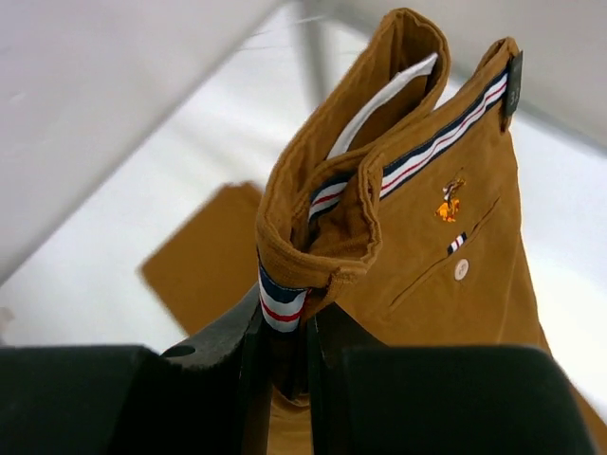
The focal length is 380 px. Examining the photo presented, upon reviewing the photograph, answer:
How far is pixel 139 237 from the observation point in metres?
0.54

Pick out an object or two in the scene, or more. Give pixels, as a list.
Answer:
- waistband (432, 144)

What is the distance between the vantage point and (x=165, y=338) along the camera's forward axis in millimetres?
481

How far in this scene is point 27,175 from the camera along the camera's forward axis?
493 millimetres

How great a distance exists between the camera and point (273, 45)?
610 mm

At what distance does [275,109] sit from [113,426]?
572mm

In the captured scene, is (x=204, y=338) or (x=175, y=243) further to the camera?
(x=175, y=243)

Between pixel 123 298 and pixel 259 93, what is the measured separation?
362mm

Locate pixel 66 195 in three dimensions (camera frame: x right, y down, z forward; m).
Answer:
(-0.355, -0.051, 0.553)

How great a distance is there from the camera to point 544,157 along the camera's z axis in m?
0.47

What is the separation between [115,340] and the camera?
495 mm

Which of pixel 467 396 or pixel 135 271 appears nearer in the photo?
pixel 467 396

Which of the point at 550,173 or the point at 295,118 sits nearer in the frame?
the point at 550,173

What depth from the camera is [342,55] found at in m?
0.57

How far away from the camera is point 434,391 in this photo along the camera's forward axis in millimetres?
31

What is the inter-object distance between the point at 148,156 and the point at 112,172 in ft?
0.20

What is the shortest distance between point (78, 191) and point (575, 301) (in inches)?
26.41

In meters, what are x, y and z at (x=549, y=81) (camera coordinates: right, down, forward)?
(0.308, -0.187, 0.467)
